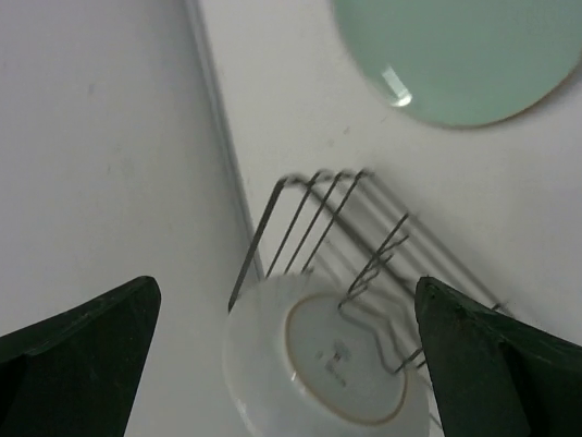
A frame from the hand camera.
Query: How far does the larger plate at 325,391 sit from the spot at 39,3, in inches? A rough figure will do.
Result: 20
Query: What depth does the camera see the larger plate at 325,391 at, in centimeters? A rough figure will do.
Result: 32
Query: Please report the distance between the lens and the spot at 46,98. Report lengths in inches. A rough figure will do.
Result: 20
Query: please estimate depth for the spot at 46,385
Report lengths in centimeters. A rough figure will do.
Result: 9
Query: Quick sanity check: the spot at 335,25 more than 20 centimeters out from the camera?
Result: Yes.
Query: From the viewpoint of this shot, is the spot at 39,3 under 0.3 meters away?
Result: No.
